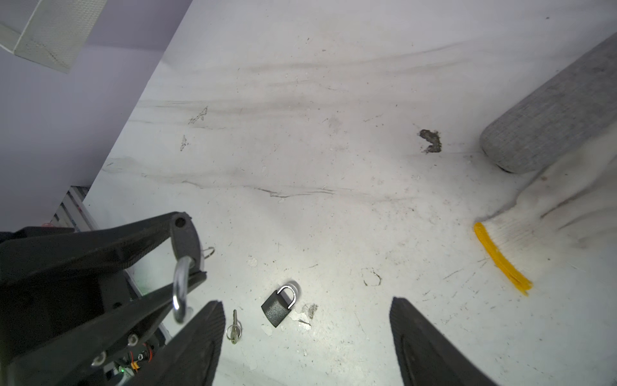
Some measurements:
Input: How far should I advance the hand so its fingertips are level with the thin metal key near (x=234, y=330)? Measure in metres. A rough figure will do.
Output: 0.13
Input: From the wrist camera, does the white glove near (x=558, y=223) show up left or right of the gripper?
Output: right
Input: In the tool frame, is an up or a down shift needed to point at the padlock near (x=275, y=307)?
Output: down
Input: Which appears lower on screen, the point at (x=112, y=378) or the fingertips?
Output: the point at (x=112, y=378)
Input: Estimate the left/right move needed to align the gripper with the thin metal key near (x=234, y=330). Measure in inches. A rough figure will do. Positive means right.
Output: -4
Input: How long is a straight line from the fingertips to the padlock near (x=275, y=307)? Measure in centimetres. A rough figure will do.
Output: 21
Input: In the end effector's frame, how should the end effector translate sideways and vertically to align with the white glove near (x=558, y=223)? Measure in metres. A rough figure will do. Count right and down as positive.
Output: (0.23, 0.03)
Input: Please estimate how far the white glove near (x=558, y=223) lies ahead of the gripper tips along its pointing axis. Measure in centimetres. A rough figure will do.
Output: 10
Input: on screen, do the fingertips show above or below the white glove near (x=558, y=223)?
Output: below
